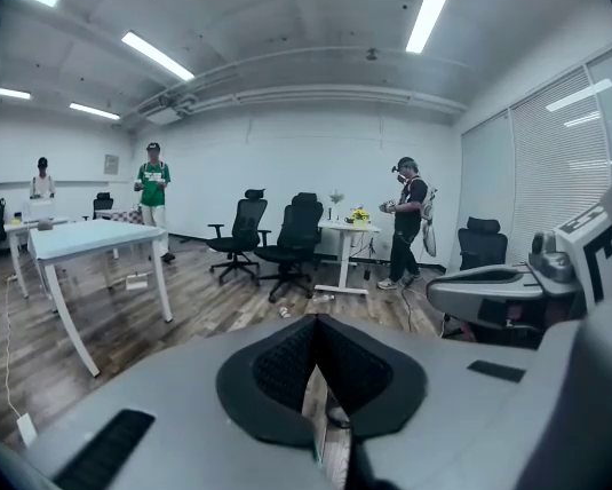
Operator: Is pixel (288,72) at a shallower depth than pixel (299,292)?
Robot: no
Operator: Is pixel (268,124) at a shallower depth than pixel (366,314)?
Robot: no
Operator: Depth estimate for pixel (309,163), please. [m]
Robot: 2.73
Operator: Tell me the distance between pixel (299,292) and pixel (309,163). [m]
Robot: 2.11
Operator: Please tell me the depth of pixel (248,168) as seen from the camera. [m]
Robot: 2.97
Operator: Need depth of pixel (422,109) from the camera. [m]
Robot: 2.09
